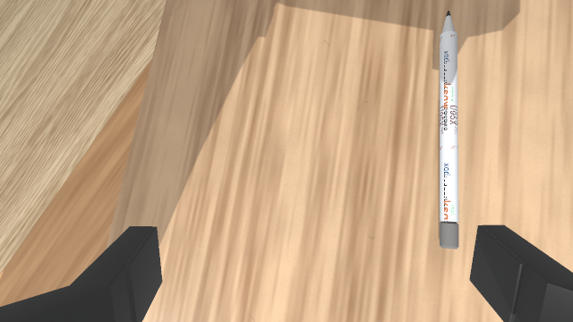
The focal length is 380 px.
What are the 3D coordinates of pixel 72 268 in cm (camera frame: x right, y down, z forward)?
(-12.3, 6.2, 22.1)

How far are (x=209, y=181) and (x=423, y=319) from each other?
0.13m

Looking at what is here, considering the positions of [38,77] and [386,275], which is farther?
[38,77]

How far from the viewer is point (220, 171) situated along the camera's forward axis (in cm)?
21.3

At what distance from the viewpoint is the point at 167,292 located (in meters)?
0.20

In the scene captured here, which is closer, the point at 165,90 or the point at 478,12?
the point at 478,12

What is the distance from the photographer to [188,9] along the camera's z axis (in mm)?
241

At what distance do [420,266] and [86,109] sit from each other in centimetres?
138.6

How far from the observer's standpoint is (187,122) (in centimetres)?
22.4

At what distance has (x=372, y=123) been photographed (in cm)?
19.9

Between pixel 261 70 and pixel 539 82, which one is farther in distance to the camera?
pixel 261 70

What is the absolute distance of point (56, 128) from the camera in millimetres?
1334

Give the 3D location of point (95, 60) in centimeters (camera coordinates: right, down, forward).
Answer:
(-67.5, -35.6, 136.0)

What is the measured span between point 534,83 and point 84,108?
1409mm

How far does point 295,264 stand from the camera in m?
0.19

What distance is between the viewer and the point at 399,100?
0.650ft

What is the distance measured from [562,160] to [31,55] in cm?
170.0

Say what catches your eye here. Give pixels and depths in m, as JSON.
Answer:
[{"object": "pen", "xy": [448, 137], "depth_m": 0.181}]
